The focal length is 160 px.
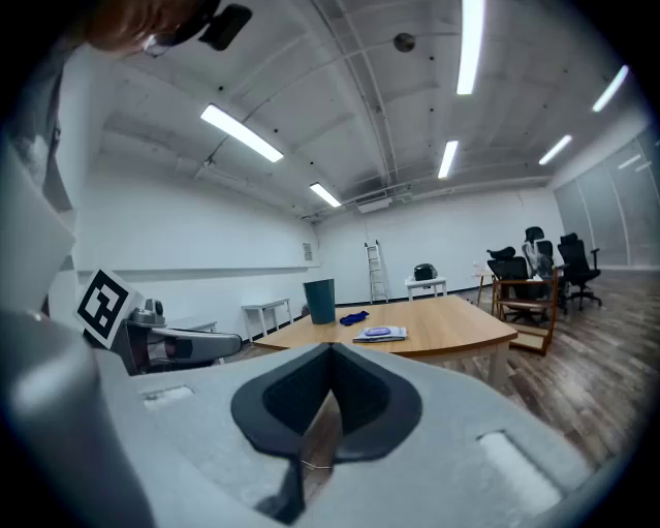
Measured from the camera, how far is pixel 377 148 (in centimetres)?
269.1

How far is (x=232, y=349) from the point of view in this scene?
0.15m

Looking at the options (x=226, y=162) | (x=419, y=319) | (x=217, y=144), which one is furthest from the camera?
(x=226, y=162)

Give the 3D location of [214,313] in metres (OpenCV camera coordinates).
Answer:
(-1.900, 0.811, 2.162)

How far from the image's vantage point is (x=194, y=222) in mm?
2050

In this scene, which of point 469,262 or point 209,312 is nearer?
point 209,312

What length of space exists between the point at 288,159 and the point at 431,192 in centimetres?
361.8

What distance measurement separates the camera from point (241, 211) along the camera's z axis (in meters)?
2.91

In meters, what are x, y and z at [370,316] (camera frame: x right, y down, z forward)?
(0.262, 0.344, 0.966)

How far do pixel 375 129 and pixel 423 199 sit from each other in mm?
2667

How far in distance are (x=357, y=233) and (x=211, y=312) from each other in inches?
169.05

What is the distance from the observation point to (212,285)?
7.282 feet

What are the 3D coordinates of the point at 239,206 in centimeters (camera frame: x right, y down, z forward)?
(-188.7, -119.8, 286.9)

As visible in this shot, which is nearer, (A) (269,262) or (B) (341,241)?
(A) (269,262)

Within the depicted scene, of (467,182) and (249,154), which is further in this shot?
(467,182)

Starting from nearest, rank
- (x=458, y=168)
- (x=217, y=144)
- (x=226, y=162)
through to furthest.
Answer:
1. (x=217, y=144)
2. (x=226, y=162)
3. (x=458, y=168)

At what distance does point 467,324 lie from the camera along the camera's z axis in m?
0.49

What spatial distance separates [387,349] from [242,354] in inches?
98.44

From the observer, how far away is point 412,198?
3845mm

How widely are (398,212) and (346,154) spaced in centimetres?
236.3

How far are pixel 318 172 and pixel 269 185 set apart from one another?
3.838 feet

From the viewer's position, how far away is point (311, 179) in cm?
334.2

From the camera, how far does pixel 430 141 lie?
2.55 m
